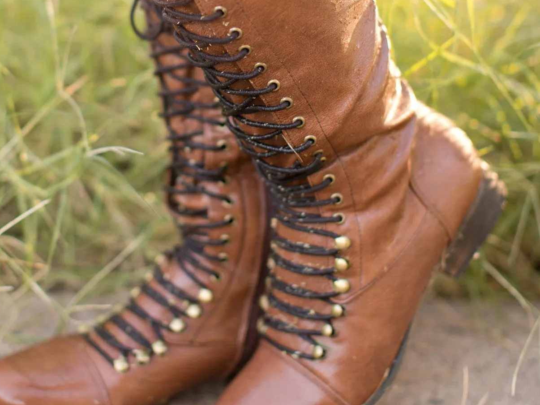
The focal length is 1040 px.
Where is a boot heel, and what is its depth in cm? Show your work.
Position in the image: (475, 224)
Edge pixels: (450, 275), (498, 178)
Apparent size = √((498 - 450)² + (275 - 178)²) = 108 px
True size ≈ 6.5 cm
Distance = focal length × true size / apparent size = 1040 × 6.5 / 108 = 62.6 cm
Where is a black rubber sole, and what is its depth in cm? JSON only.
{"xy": [450, 266], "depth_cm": 63.4}
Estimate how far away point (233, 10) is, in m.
0.525
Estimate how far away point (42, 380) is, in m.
0.593
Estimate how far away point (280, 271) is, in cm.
60.9
